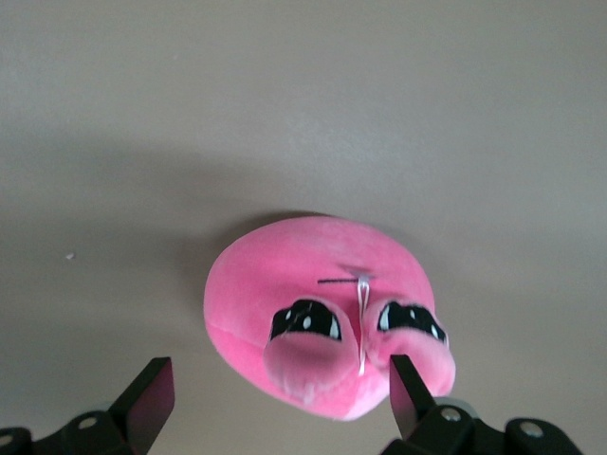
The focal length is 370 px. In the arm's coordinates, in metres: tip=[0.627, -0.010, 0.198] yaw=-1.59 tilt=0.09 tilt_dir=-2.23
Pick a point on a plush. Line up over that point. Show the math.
Plush: at (315, 298)
Spot straight below the gripper: (280, 333)
Error right in the picture ≈ 0.021 m
Error up in the picture ≈ 0.009 m
Picture right, in the arm's axes = (cos(yaw), sin(yaw)) = (cos(-1.59), sin(-1.59)) = (-0.019, -1.000)
Picture up, in the arm's axes = (-sin(yaw), cos(yaw)) = (1.000, -0.019)
Move = error right · picture right + error up · picture up = 0.021 · (-0.019, -1.000) + 0.009 · (1.000, -0.019) = (0.009, -0.021) m
Target = tip + move = (0.627, -0.010) + (0.009, -0.021) = (0.636, -0.031) m
Length of the move = √(0.009² + (-0.021)²) = 0.023 m
Already lined up (within 0.02 m)? 0.023 ≥ 0.02, so no
